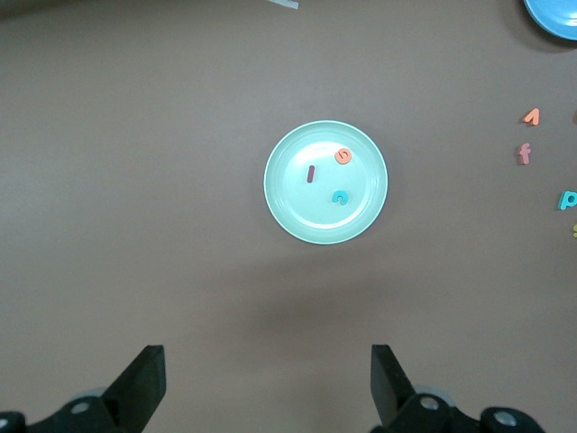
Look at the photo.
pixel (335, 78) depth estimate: 0.561m
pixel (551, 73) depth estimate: 0.551m
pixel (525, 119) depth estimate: 0.556m
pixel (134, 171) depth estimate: 0.589m
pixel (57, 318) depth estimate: 0.625m
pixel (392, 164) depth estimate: 0.575m
